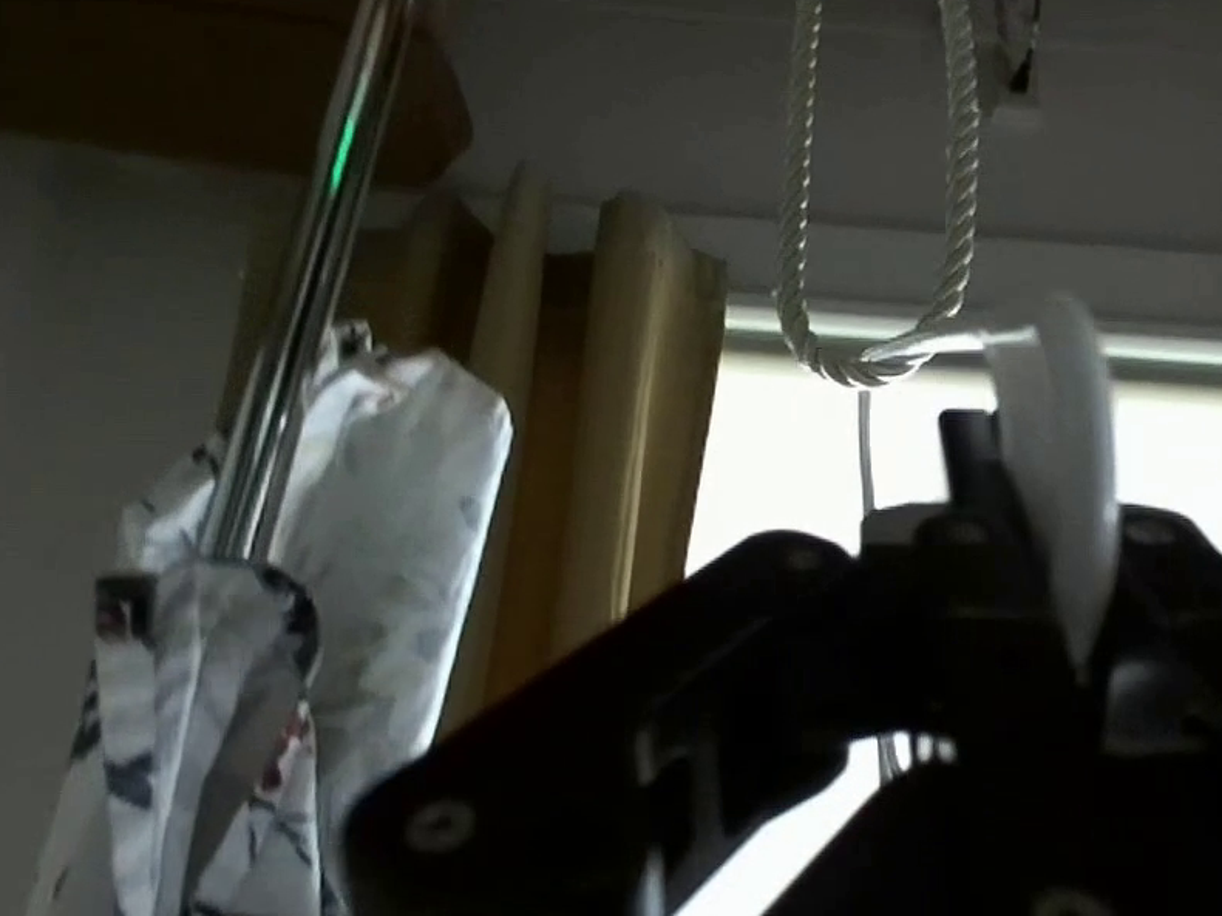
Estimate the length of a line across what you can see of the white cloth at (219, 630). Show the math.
Physical size ≈ 12.3 cm
Endpoints: (98, 599), (442, 688)
Size in pixels = √((442 − 98)² + (688 − 599)²) = 355 px
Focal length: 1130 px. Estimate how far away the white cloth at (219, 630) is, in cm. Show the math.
Depth = focal length × physical size / size in pixels = 1130 × 12.3 / 355 = 39.2 cm
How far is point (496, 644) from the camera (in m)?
1.15
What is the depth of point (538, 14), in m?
1.77
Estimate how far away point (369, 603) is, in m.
0.43
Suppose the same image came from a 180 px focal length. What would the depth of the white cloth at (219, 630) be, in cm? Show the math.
Depth = focal length × physical size / size in pixels = 180 × 12.3 / 355 = 6.2 cm
